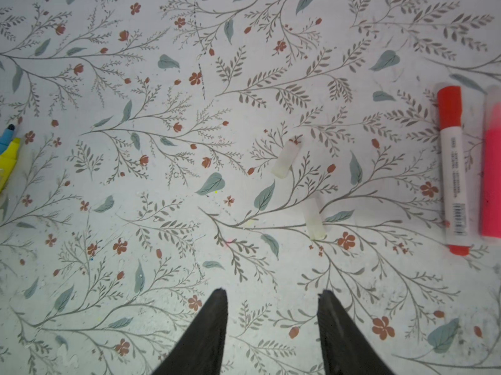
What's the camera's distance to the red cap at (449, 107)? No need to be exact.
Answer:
20 cm
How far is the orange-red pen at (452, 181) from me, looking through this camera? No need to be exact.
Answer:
19 cm
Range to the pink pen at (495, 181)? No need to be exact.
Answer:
18 cm
